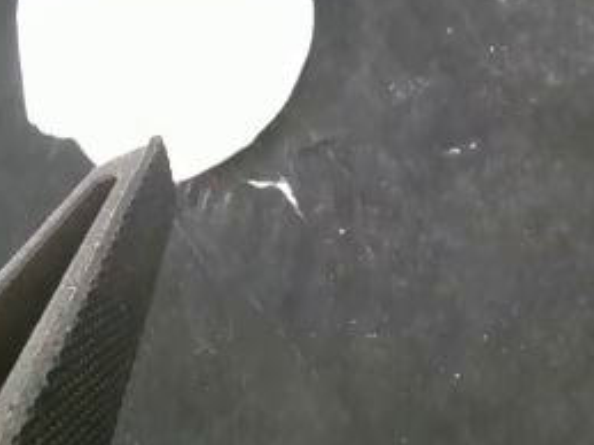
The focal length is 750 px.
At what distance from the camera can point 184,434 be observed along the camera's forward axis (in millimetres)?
241

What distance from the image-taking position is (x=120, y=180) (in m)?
0.12

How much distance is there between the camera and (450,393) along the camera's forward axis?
8.29 inches

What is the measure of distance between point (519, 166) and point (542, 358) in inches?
2.30

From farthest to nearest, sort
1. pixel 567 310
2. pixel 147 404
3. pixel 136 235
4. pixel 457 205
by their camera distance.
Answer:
pixel 147 404
pixel 457 205
pixel 567 310
pixel 136 235

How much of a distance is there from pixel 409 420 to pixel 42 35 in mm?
187

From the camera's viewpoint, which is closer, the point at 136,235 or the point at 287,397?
the point at 136,235

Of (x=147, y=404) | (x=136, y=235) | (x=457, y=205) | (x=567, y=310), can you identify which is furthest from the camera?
(x=147, y=404)

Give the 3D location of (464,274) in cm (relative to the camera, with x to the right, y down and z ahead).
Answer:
(5.0, 1.5, 21.9)

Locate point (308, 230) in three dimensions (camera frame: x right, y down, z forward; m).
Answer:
(0.004, 0.003, 0.245)

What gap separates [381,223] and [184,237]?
0.07 m

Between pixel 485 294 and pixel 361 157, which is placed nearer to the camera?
pixel 485 294

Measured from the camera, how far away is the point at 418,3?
25.4 cm

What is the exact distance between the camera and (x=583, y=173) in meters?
0.21

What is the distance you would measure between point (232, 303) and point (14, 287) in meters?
0.15

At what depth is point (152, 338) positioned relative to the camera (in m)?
0.26

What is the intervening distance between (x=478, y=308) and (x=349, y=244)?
46mm

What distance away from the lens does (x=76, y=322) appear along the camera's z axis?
0.09 meters

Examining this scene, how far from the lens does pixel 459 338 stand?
21.4 centimetres

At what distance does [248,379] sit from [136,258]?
0.428 feet

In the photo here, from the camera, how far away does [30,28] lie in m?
0.28

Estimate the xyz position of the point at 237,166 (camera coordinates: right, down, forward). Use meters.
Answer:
(-0.020, -0.020, 0.263)
